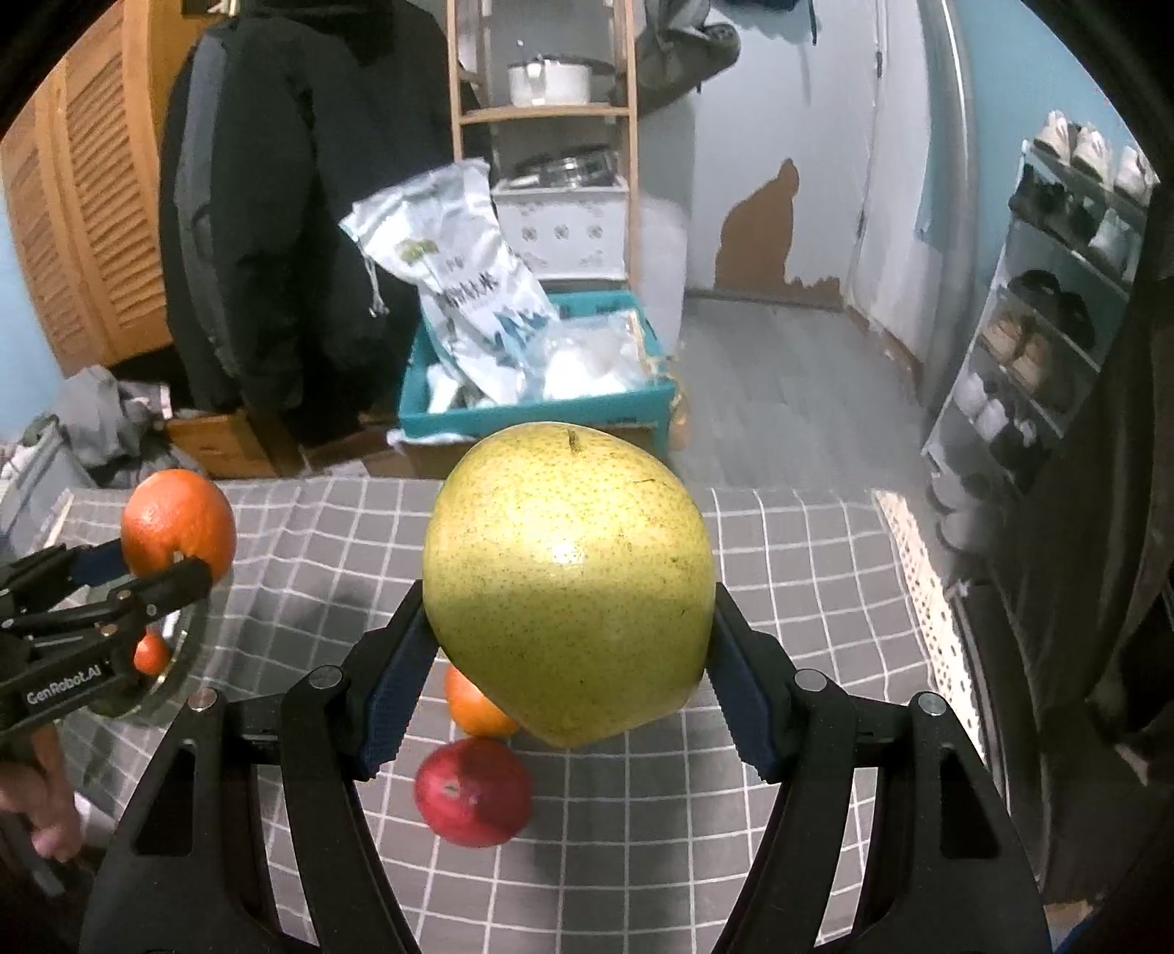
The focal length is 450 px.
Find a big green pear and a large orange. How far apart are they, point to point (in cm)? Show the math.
Big green pear: pixel (569, 561), depth ≈ 8.4 cm
Large orange: pixel (475, 713), depth ≈ 23.6 cm
Gap across the image ≈ 13.5 cm
Depth gap = 23.6 - 8.4 = 15.2 cm
Straight-line distance = √(gap across the image² + depth gap²) = √(13.5² + 15.2²) = 20.3 cm
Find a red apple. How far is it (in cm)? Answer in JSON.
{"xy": [470, 787], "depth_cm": 19.8}
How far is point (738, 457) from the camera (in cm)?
96.4
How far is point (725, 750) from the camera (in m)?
0.255
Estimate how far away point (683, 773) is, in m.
0.247
